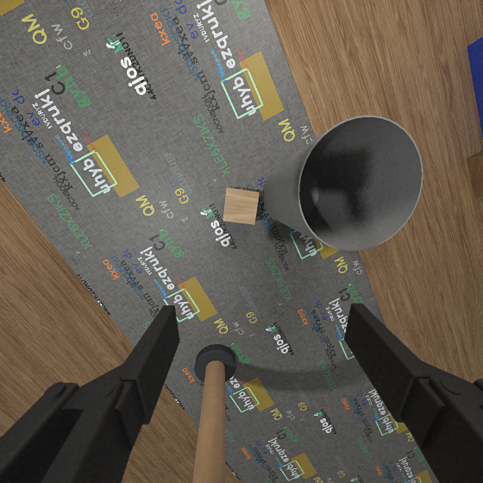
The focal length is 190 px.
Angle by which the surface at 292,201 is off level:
90 degrees
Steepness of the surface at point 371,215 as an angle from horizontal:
89 degrees
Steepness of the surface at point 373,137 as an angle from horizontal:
90 degrees
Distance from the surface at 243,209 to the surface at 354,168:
0.167 m
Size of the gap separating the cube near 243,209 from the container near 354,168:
0.013 m
